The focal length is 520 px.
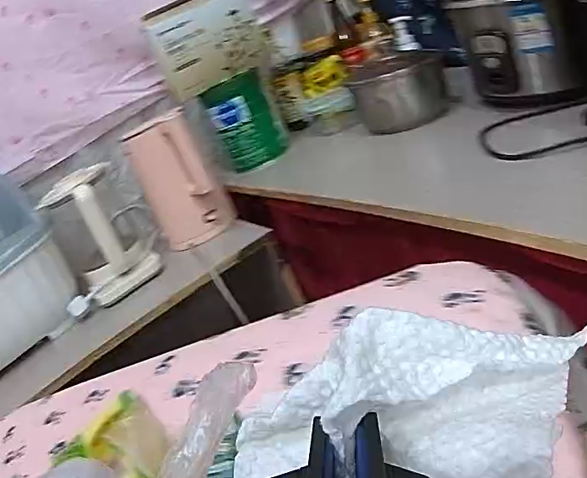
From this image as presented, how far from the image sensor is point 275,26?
1.272 m

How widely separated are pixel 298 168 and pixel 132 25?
52.1cm

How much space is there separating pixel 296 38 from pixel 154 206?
647 millimetres

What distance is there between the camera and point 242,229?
94.6 cm

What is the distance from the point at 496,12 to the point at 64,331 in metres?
0.895

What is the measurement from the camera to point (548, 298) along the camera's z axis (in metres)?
0.523

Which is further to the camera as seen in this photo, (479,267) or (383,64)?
(383,64)

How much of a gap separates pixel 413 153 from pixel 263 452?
69.2cm

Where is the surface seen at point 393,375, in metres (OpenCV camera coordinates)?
(0.023, 0.031, 0.114)

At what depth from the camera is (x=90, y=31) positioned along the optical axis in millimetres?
993

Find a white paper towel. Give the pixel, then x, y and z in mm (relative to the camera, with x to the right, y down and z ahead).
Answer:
[452,405], at (35, 37, 107)

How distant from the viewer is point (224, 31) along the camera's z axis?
0.964 meters

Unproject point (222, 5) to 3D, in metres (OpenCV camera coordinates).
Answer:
(-0.148, -0.464, 0.954)

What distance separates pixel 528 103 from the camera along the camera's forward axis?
0.747 m

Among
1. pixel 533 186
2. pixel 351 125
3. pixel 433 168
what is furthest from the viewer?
pixel 351 125

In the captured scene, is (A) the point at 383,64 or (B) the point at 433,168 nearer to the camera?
(B) the point at 433,168

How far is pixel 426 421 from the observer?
107 mm

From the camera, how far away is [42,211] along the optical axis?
34.68 inches
